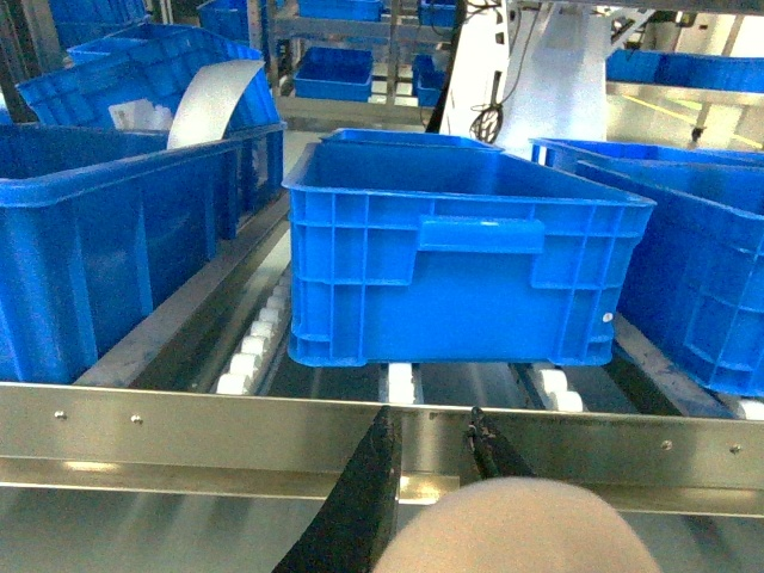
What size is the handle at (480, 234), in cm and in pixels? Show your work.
Real size ≈ 10.1 cm
Opposite edges: (419, 233), (543, 237)
Size in pixels = sqrt((543 - 419)^2 + (237 - 233)^2) = 124 px
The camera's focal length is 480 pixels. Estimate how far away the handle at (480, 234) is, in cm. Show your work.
Distance from the camera = focal length * real size / size in pixels = 480 * 10.1 / 124 = 39.1 cm
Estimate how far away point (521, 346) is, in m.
0.451
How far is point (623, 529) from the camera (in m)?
0.068
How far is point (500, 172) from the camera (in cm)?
78.3
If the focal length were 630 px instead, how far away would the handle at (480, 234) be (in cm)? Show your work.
Distance from the camera = focal length * real size / size in pixels = 630 * 10.1 / 124 = 51.3 cm
